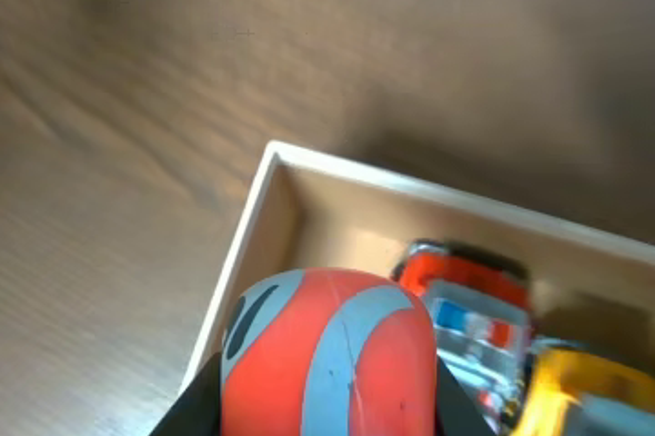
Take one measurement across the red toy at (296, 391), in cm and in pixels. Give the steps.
Real span: about 2.8 cm
Edge pixels: (222, 391), (433, 391)
Span in pixels = 433 - 222 = 211 px
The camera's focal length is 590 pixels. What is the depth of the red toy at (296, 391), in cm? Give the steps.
Depth = focal length * real span / span in pixels = 590 * 2.8 / 211 = 7.8 cm
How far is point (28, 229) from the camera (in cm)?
30.9
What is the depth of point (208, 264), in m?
0.299
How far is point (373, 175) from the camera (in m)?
0.203
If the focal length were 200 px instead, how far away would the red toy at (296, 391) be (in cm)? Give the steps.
Depth = focal length * real span / span in pixels = 200 * 2.8 / 211 = 2.7 cm
